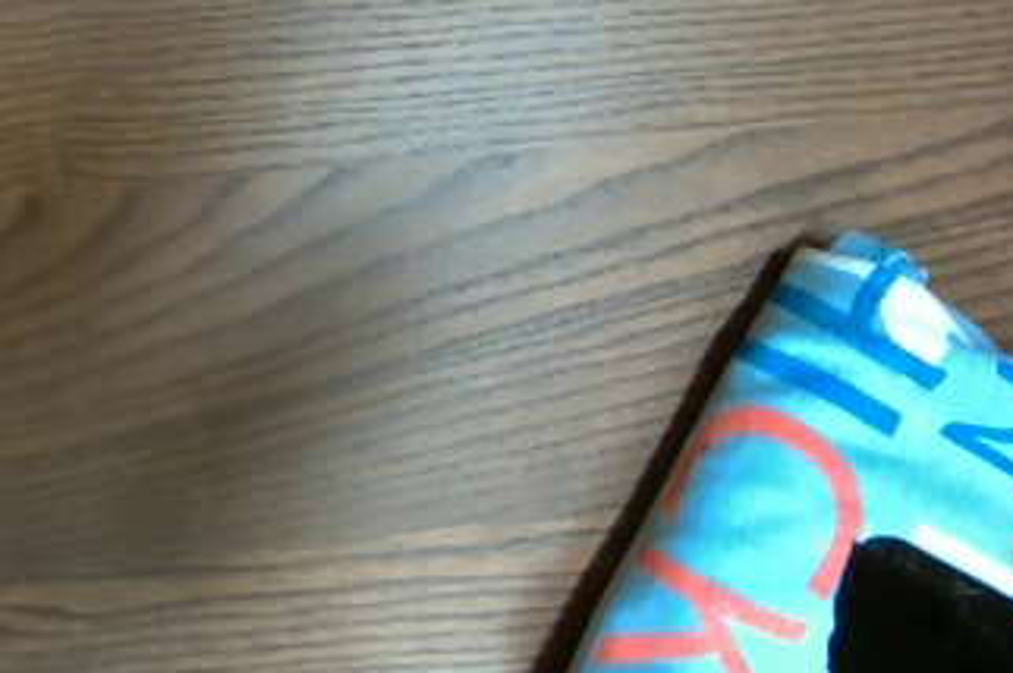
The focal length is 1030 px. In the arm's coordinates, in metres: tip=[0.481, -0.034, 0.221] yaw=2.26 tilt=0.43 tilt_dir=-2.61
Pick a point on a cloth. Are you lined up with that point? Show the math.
Cloth: pixel (879, 432)
Going straight down, the gripper lands at: (301, 296)
Offset right in the picture ≈ 0.167 m
Offset up in the picture ≈ -0.035 m
Picture right, in the arm's axes = (cos(yaw), sin(yaw)) = (cos(2.26), sin(2.26)) = (-0.636, 0.772)
Picture up, in the arm's axes = (-sin(yaw), cos(yaw)) = (-0.772, -0.636)
Move = offset right · picture right + offset up · picture up = 0.167 · (-0.636, 0.772) + (-0.035) · (-0.772, -0.636) = (-0.079, 0.151) m
Goal = tip + move = (0.481, -0.034) + (-0.079, 0.151) = (0.402, 0.117) m
Distance to move = √((-0.079)² + 0.151²) = 0.170 m
Lined up (within 0.02 m)? 0.170 ≥ 0.02, so no
